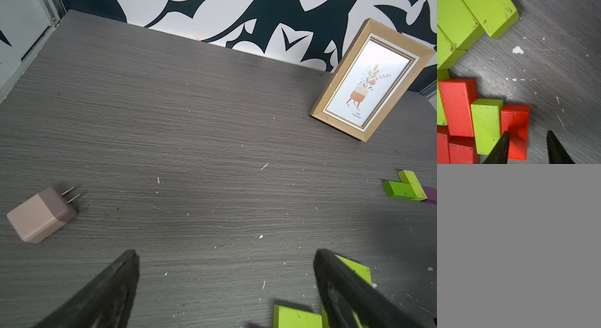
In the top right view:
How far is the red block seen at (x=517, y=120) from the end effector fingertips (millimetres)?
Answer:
20
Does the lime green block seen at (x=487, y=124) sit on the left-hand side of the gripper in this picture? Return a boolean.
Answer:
true
